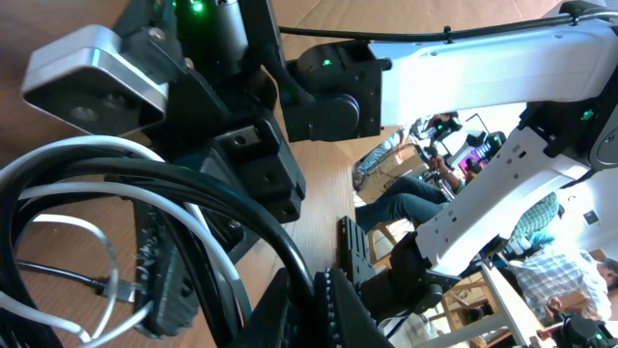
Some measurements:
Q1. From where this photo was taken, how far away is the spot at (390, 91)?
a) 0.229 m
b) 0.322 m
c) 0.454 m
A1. a

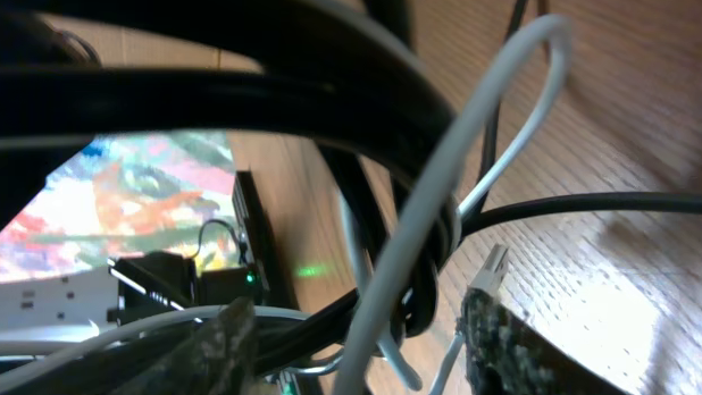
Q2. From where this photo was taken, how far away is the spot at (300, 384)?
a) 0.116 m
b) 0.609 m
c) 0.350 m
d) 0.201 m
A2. c

